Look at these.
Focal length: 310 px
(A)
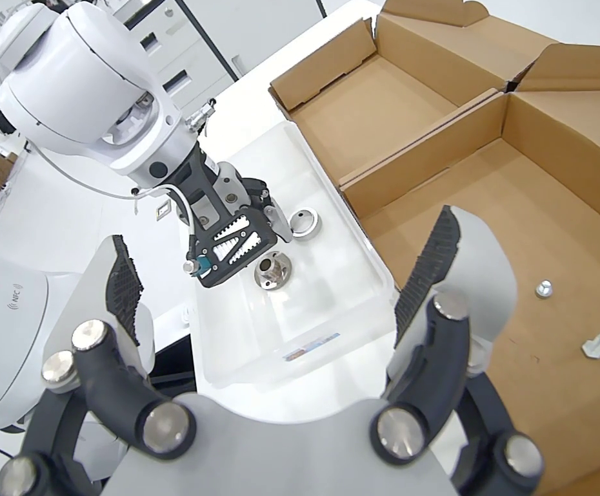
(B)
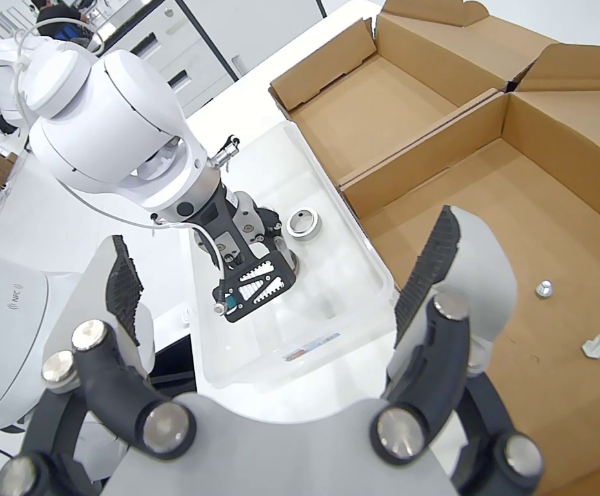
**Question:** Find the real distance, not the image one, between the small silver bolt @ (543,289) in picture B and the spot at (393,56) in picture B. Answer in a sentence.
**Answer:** They're about 17.3 inches apart.

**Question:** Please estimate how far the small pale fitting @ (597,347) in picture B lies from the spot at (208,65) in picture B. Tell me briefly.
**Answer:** Roughly 44.5 inches in a straight line.

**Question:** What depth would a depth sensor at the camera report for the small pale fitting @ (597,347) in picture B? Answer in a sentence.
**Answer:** It's about 9.9 inches away.

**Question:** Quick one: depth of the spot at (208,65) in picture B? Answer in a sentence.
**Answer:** I'd say 37.8 inches.

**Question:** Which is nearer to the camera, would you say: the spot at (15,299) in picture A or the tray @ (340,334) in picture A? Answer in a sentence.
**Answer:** The tray @ (340,334) in picture A is nearer the lens.

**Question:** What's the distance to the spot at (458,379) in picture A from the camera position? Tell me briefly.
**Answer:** About 2.7 inches from the camera.

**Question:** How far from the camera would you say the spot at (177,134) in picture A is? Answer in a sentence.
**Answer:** That's 9.9 inches.

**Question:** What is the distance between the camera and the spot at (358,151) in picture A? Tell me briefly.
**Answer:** 18.3 inches from the camera.

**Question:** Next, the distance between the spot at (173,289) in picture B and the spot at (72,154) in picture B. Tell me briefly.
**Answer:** Around 56.9 inches, point to point.

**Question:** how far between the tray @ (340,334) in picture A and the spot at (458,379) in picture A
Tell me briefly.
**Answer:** Close to 9.9 inches.

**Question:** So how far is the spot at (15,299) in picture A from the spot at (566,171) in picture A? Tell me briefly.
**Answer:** Best guess: 26.2 inches.

